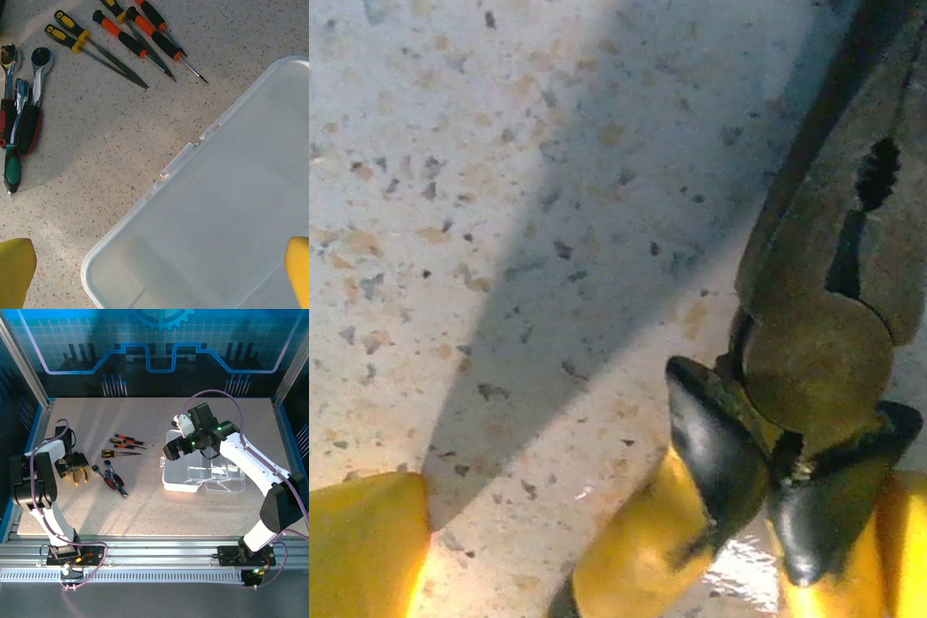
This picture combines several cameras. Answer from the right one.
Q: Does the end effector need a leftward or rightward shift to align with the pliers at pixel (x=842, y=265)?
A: Right
